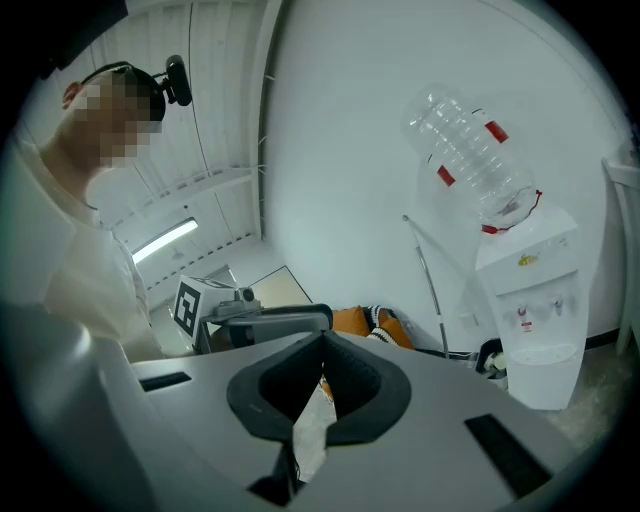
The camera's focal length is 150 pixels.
Measured in 3D, the distance from the point at [446, 155] to the point at [272, 167] is 70.8 inches.
The depth at the point at [272, 167] is 63.2 inches.
From where the picture was taken, the point at [404, 319] is about 41.3 inches away.
The point at [337, 389] is at a depth of 3.3 inches.
From the point at [282, 120] to the point at [336, 153] it is 29.5 inches.
The distance between the lens and the point at [282, 120] is 41.6 inches.
Between the point at [439, 316] and the point at [336, 153], the nearer to the camera turns out to be the point at [439, 316].
The point at [446, 155] is at a depth of 11.5 inches.
